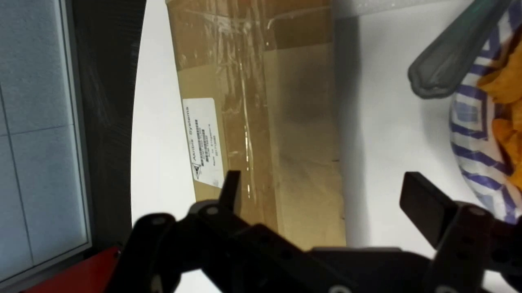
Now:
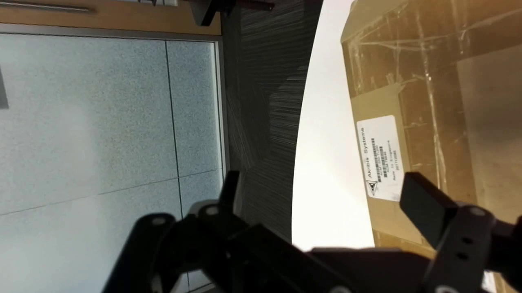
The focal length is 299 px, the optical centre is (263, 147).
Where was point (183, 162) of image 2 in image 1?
[15, 115]
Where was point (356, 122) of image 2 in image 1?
[182, 99]
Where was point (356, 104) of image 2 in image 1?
[182, 79]
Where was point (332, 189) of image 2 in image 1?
[170, 164]
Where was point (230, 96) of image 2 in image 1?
[81, 37]
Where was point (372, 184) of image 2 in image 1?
[196, 168]
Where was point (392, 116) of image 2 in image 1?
[212, 99]
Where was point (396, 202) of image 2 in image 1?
[216, 188]
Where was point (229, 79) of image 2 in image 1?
[80, 16]
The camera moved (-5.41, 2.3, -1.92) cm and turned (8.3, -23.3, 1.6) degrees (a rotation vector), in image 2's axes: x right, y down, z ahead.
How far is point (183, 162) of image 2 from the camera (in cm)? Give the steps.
Match in image 1: (15, 115)
Lens distortion: small
With the camera's turn undone = (15, 115) rotated by (-8.3, 23.3, -1.6) degrees = (176, 165)
Disparity in x = 176 - 183 = -7 px, too small to triangulate
Depth by eye ≈ 240.7 cm
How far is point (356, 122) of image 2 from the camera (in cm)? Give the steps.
Match in image 1: (182, 99)
Lens distortion: small
With the camera's turn undone = (182, 99) rotated by (-8.3, 23.3, -1.6) degrees = (306, 144)
Disparity in x = 306 - 356 = -50 px
Pixels from centre = 306 - 263 = 43 px
Depth = (focal length * move right - pixels from centre * move ahead) / disparity = (299 * (-5.41) - 43 * (-1.92)) / (-50) = (-1617.59 - (-82.56)) / (-50) = -1535.03 / (-50) = 30.7 cm
